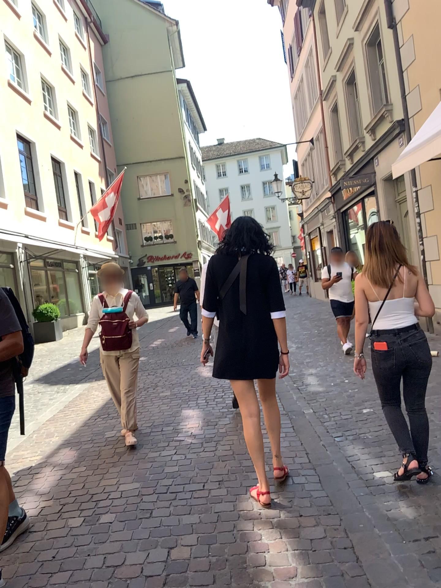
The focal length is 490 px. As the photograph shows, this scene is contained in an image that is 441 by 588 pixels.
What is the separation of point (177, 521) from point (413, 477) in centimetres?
138

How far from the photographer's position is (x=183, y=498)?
9.78ft

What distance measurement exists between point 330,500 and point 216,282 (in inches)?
56.5

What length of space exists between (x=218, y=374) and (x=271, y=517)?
0.82m

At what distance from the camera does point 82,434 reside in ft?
14.9

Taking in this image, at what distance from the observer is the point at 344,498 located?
9.31 feet

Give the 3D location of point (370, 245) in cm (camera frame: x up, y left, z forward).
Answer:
(28, -88, 292)

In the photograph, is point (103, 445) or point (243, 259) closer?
point (243, 259)

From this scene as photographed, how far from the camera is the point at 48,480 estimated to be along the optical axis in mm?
3498

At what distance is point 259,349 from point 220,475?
101 centimetres

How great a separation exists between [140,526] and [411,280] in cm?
206

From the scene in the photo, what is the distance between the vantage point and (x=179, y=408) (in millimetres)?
4984

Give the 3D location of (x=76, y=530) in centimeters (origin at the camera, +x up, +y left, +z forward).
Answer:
(-131, 80, 271)

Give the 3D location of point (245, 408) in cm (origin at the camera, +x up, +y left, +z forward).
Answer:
(-69, -15, 293)

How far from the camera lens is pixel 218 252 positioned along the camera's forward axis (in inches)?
118

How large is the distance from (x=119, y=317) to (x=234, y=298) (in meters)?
1.65

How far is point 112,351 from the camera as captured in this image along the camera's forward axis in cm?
422

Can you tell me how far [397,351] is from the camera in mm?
2873

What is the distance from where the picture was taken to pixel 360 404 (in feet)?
15.3
